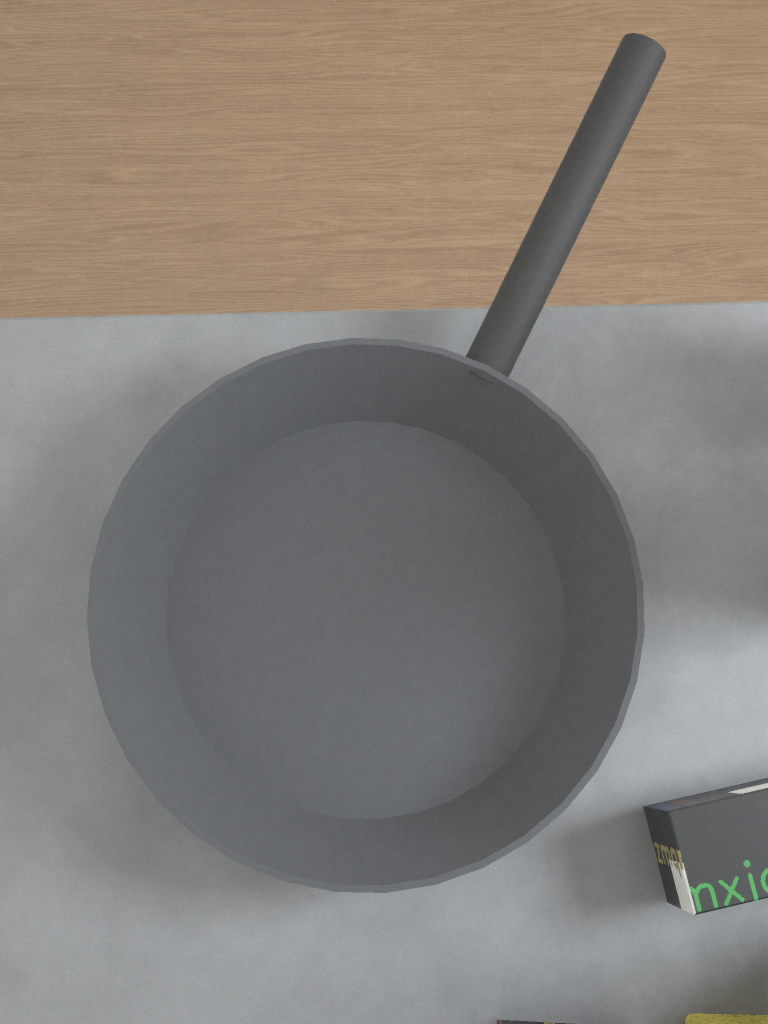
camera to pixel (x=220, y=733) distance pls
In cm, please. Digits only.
51.9
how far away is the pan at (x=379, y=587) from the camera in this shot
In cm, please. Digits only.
53.5
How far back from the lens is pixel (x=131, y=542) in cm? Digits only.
50.8
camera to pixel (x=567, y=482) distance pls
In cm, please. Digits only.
52.2
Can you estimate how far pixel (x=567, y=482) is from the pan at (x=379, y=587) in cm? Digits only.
10.0
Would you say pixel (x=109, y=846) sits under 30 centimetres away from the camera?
No.
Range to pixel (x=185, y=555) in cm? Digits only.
53.5
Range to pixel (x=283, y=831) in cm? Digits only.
49.3
